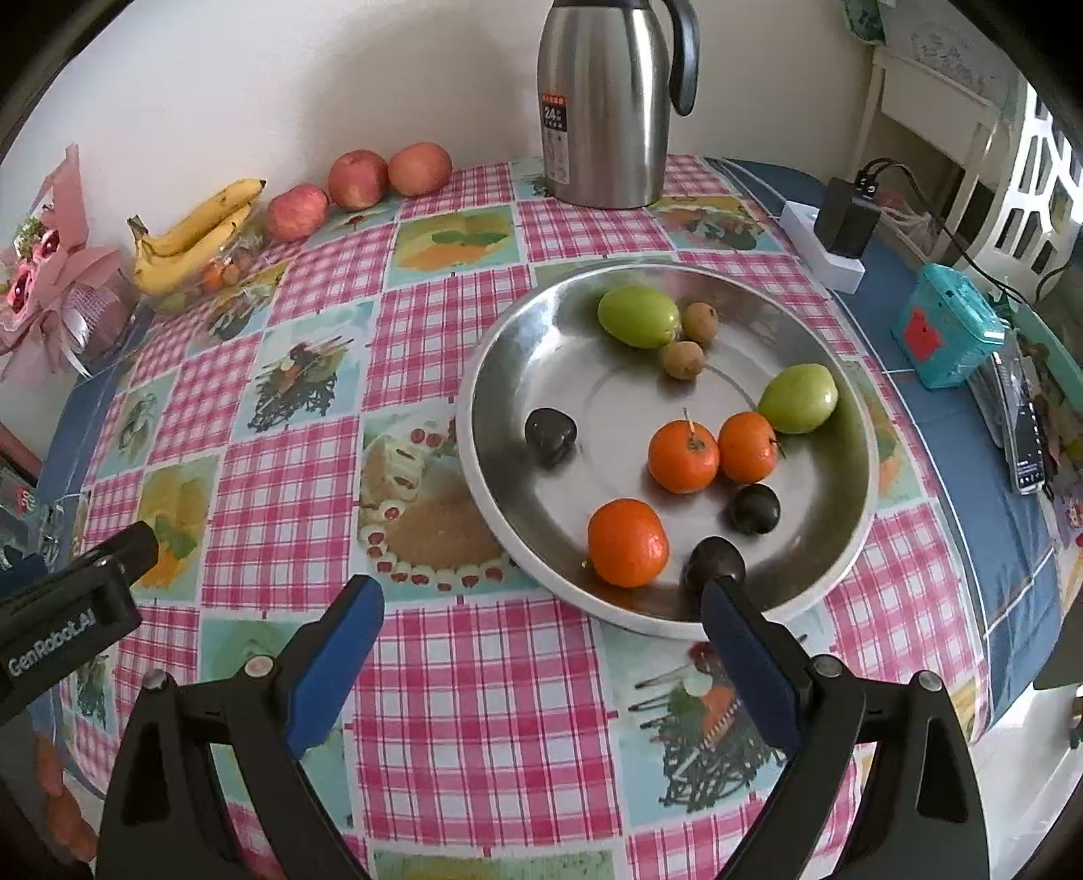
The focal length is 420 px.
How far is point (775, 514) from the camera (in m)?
0.177
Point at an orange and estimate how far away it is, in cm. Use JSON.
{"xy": [626, 536], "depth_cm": 16.4}
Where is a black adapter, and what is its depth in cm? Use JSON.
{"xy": [847, 218], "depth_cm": 22.1}
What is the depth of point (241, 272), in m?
0.354
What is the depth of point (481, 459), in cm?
18.9
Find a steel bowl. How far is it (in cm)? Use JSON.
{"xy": [547, 353], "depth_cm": 24.6}
